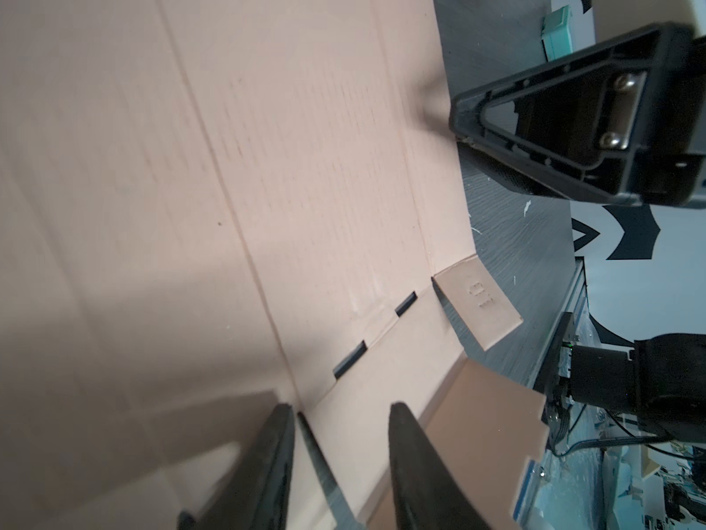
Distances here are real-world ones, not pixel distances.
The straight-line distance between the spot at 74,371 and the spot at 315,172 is 8.2 centimetres.
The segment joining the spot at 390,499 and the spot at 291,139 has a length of 14.5 centimetres.
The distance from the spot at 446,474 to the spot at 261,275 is 6.7 centimetres.
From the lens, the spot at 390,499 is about 13.5 centimetres away.
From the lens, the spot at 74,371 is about 6.0 centimetres away.
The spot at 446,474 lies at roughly 6.8 centimetres from the camera.
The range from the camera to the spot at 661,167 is 13.5 centimetres.
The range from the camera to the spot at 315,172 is 10.4 centimetres.
